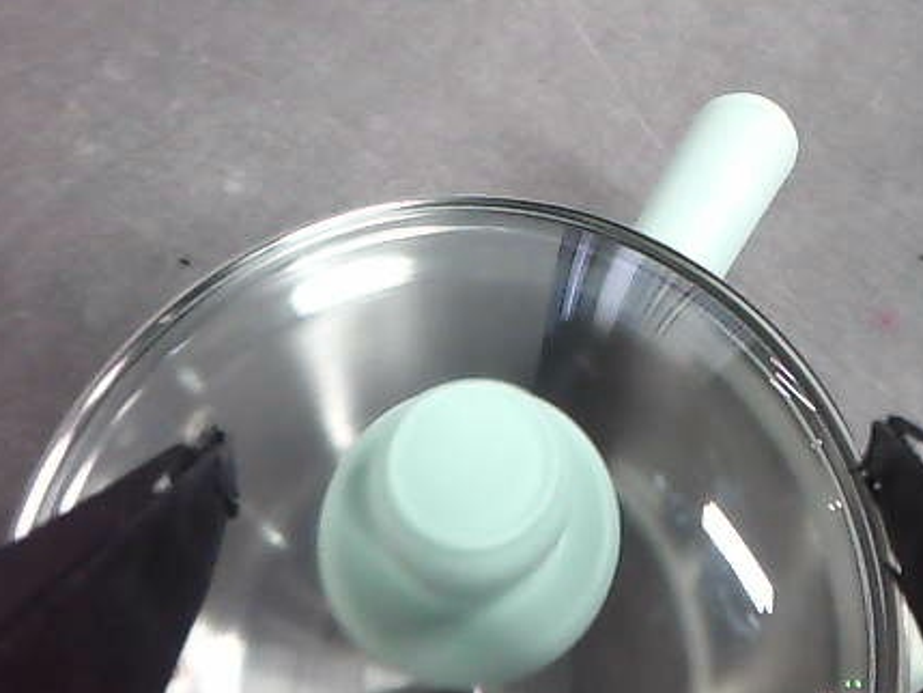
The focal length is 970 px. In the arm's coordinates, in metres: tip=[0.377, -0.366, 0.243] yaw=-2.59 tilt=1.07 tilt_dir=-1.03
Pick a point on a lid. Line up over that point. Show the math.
Lid: pixel (745, 616)
Spot straight below the gripper: (559, 544)
Gap right in the image ≈ 0.035 m
Gap up in the image ≈ 0.003 m
Image right, in the arm's axes = (cos(yaw), sin(yaw)) = (cos(-2.59), sin(-2.59)) = (-0.852, -0.524)
Image up, in the arm's axes = (-sin(yaw), cos(yaw)) = (0.524, -0.852)
Move = gap right × image right + gap up × image up = 0.035 × (-0.852, -0.524) + 0.003 × (0.524, -0.852) = (-0.028, -0.021) m
New position = tip + move = (0.377, -0.366) + (-0.028, -0.021) = (0.349, -0.387) m
Distance to move = √((-0.028)² + (-0.021)²) = 0.035 m
Lined up before moving (within 0.02 m)? 0.035 ≥ 0.02, so no
